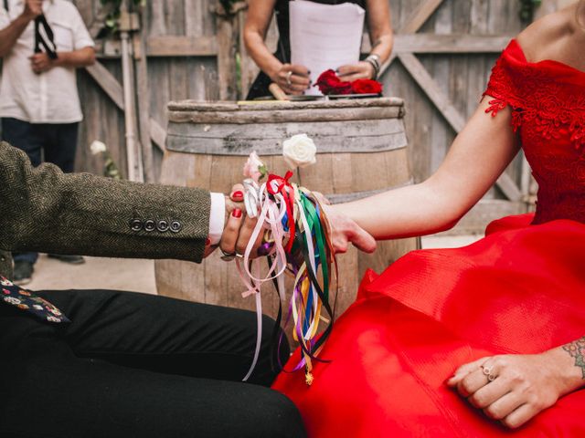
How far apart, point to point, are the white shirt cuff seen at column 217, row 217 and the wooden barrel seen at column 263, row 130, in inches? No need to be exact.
Somewhere around 23 inches.
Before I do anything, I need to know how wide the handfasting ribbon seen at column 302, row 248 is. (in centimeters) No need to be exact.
That'd be about 18 centimeters.
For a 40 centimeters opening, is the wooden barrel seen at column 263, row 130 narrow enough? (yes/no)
No
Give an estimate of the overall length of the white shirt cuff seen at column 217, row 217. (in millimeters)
I make the white shirt cuff seen at column 217, row 217 about 94 millimeters.
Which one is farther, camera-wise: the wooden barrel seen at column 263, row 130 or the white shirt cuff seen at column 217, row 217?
Probably the wooden barrel.
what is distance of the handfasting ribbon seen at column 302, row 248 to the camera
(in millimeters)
Roughly 1711 millimeters.
